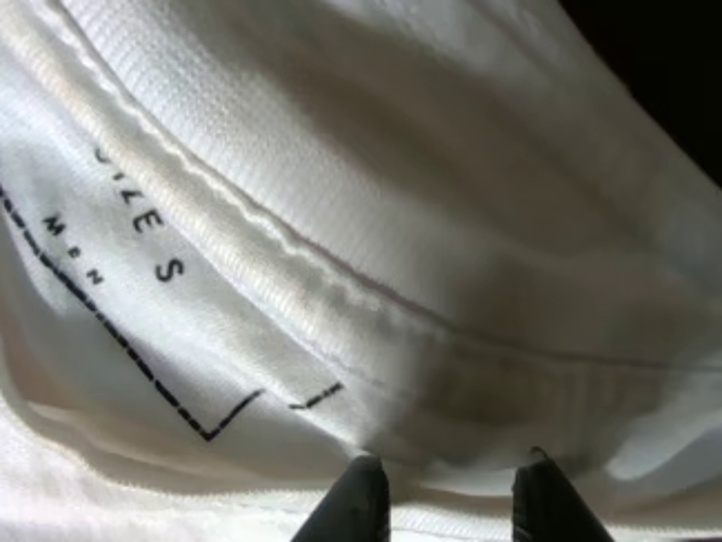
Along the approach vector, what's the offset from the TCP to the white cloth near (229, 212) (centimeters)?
Still 4.1 cm.
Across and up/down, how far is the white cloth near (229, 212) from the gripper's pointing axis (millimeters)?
Move the gripper 37 mm left and 26 mm up.
